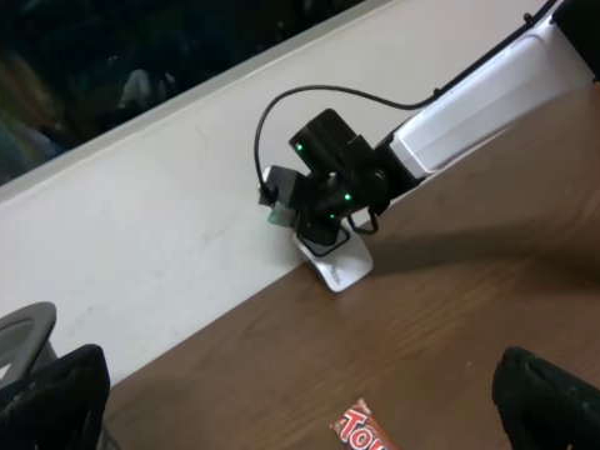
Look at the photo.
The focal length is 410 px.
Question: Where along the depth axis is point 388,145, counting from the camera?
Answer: About 41.2 centimetres.

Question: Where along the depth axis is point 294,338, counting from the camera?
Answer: About 62.0 centimetres.

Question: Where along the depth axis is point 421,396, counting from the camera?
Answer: About 44.8 centimetres.

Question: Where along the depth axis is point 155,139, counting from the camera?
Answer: About 63.5 centimetres.

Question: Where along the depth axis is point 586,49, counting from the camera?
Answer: About 26.6 centimetres.

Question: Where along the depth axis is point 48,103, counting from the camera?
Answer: About 65.6 centimetres.

